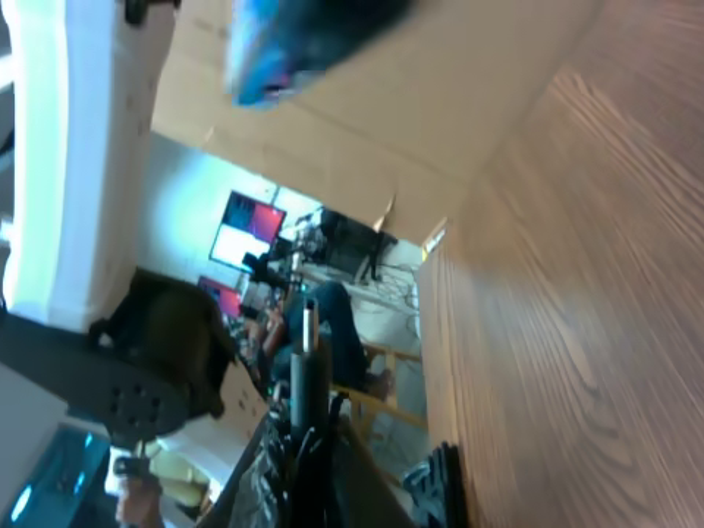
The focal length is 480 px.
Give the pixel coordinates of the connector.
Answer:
(308, 348)

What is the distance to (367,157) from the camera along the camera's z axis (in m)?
0.803

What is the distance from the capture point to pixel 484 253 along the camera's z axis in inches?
26.35

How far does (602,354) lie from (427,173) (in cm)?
46.0

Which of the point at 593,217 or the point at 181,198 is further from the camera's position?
the point at 181,198

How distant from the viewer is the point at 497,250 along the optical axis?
642 millimetres

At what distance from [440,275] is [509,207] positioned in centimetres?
16.6

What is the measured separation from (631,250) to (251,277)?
2.170 metres

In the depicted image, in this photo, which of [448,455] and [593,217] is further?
[448,455]

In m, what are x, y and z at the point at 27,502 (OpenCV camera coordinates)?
(-2.702, 1.985, 3.760)

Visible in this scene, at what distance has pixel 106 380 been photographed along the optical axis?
0.258 m

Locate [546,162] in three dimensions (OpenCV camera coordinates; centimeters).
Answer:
(24.4, -12.9, 61.5)

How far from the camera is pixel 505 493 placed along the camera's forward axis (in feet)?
1.501

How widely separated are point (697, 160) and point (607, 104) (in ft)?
0.546

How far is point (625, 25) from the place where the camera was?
0.572 m

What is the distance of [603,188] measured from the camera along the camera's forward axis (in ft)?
1.632

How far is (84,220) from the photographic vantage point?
0.227 m

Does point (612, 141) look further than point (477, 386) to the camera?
No

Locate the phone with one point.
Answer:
(298,37)
